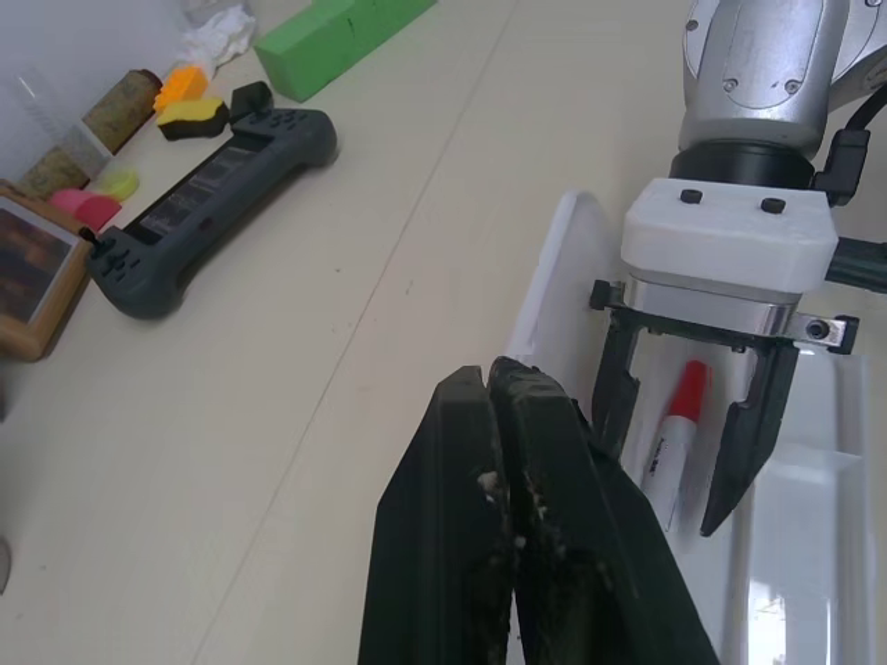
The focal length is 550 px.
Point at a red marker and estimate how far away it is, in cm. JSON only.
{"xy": [660, 484], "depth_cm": 23.2}
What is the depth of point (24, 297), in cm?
41.5
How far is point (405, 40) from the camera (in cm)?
54.0
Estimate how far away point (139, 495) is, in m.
0.31
